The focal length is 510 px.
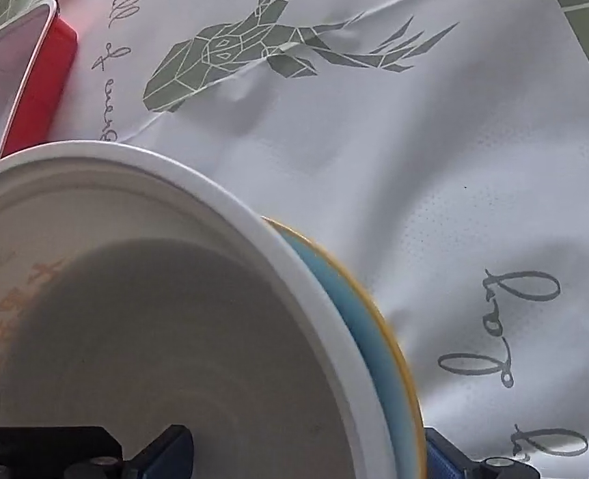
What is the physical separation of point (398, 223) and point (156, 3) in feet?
0.72

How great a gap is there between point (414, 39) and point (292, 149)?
7.0 cm

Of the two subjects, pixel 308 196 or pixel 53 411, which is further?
pixel 308 196

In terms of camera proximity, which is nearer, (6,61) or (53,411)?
(53,411)

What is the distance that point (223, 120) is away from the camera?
233mm

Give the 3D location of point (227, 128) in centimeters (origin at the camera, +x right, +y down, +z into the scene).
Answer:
(-3.0, -5.1, 23.1)

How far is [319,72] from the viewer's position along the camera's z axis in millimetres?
215

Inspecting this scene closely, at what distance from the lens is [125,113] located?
0.897 feet

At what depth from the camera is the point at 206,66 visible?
25.0cm

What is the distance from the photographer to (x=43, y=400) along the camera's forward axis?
14.0 centimetres

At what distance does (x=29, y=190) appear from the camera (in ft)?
0.36

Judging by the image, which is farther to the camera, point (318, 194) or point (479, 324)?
point (318, 194)

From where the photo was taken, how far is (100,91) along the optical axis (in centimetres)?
29.2

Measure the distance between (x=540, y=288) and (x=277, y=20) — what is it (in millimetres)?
174

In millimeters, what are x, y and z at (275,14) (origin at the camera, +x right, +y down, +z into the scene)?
(-10, -113, 238)

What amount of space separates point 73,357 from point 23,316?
0.02 meters

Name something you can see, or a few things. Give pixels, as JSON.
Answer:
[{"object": "bowl", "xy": [157, 334]}]

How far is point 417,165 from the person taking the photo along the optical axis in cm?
18.2
